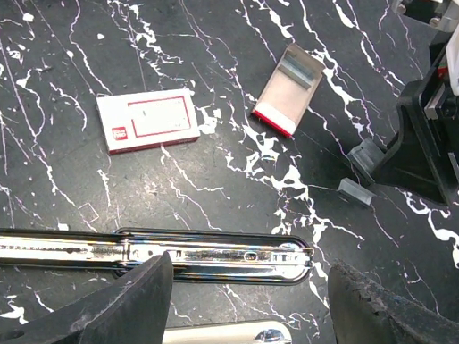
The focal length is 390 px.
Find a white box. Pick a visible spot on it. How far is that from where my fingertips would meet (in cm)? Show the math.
Where the fingertips would meet: at (246, 264), depth ≈ 14.9 cm
White box: at (147, 118), depth ≈ 28.4 cm
Ahead = object depth - fingertip depth = 28.4 - 14.9 = 13.5 cm
Right of the fingertips ≈ -7.5 cm
Down from the fingertips ≈ -9.1 cm
Straight-line distance = √(ahead² + right² + down²) = √(13.5² + (-7.5)² + (-9.1)²) = 17.9 cm
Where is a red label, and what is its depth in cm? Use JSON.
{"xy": [119, 131], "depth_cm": 27.5}
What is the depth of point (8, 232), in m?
0.25
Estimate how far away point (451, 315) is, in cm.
37.8
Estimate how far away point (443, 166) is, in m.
0.27
